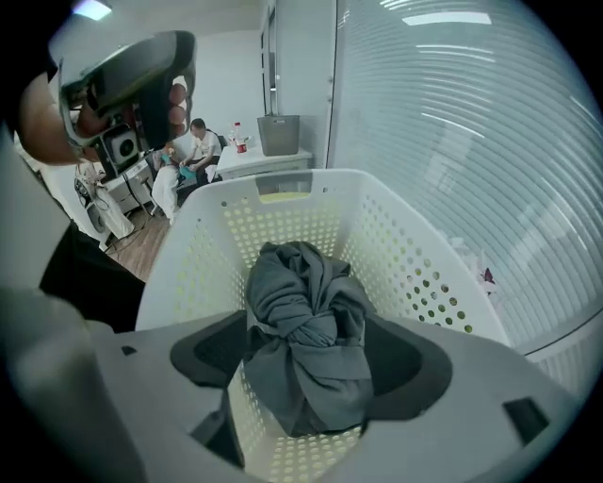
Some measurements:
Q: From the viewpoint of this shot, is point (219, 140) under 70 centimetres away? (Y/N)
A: N
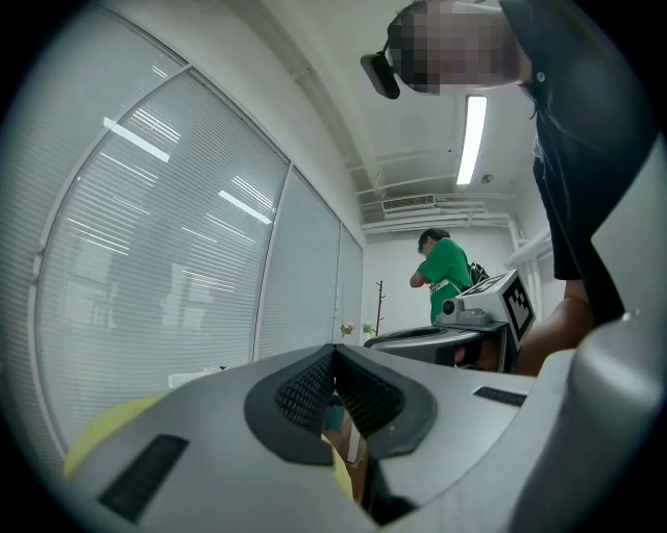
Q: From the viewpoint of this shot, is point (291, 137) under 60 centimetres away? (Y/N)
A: N
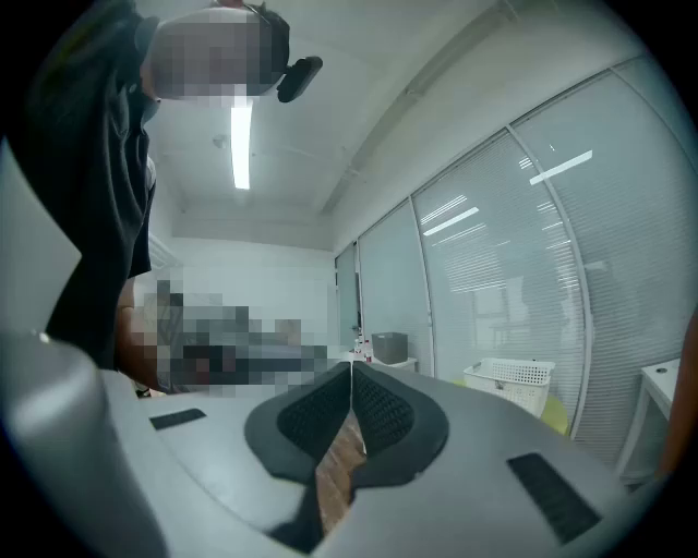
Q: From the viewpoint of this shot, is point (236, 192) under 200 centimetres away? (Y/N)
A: N
